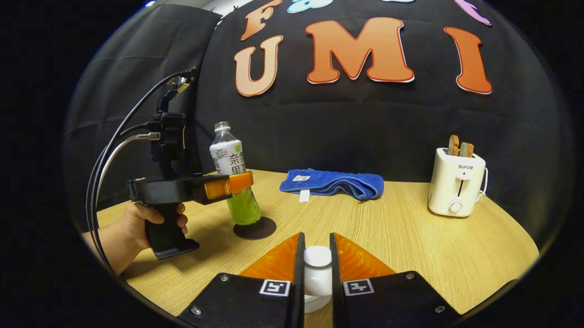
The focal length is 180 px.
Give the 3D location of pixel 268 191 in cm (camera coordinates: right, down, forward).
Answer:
(-7.6, 9.8, 54.7)

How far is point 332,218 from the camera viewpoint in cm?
36.1

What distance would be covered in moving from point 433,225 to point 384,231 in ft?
0.39

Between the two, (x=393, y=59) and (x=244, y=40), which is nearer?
(x=393, y=59)

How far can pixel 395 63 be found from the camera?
1.233ft

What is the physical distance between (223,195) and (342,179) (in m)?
0.35

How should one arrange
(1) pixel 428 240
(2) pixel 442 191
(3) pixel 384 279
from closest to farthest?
1. (3) pixel 384 279
2. (1) pixel 428 240
3. (2) pixel 442 191

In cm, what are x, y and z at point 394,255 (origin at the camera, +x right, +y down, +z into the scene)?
(16.0, 17.4, 20.6)

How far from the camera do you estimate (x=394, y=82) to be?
0.40 meters

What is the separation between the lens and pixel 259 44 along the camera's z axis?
0.63m

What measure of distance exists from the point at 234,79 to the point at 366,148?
723 mm

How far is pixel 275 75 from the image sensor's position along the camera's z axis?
24.29 inches

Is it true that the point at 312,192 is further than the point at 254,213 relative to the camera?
Yes

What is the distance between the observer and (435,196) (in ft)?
0.94

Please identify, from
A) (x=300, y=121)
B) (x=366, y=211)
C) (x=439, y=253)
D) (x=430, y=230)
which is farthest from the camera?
(x=300, y=121)

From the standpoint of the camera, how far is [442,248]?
175 mm

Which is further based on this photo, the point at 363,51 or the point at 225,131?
the point at 363,51

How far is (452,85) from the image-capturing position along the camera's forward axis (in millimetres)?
291

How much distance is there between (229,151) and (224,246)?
0.20 m

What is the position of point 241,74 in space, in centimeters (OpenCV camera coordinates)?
(-26.2, -48.7, 71.7)

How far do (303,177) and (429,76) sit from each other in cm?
57.5

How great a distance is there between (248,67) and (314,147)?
0.55 m

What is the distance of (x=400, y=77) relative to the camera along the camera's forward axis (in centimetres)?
38.5
